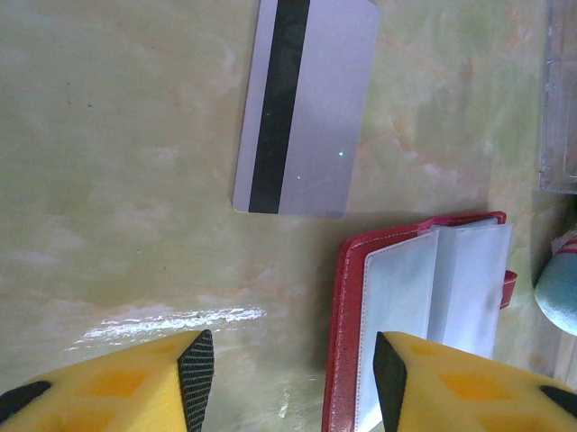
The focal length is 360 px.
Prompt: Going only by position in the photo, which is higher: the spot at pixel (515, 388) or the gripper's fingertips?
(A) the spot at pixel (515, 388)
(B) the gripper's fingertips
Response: B

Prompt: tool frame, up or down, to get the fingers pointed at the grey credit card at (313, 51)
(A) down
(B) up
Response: B

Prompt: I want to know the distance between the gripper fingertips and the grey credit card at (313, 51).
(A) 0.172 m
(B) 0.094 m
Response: B

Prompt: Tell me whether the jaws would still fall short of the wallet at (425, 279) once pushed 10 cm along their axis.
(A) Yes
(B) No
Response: B

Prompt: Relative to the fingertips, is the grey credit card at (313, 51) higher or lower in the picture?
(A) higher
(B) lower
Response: A

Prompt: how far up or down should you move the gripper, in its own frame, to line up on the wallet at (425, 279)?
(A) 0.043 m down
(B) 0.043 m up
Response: A

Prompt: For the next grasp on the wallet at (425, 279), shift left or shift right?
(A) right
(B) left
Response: A

